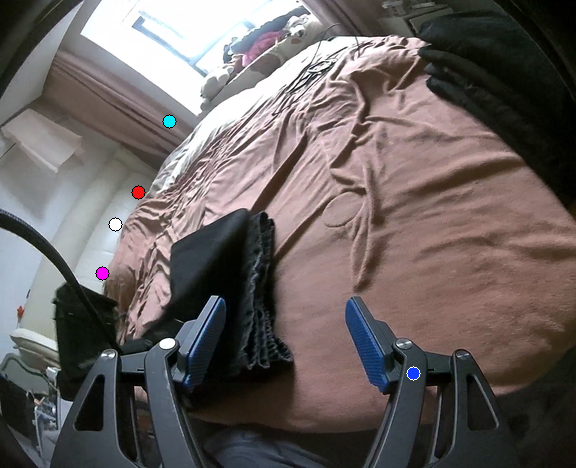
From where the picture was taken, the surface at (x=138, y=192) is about 150 centimetres away.
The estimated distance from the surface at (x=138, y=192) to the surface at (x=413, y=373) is 191 centimetres.
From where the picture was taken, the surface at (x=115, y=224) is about 125 centimetres away.
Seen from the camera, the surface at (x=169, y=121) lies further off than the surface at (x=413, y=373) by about 130 centimetres.
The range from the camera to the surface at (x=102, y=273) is 104 centimetres.
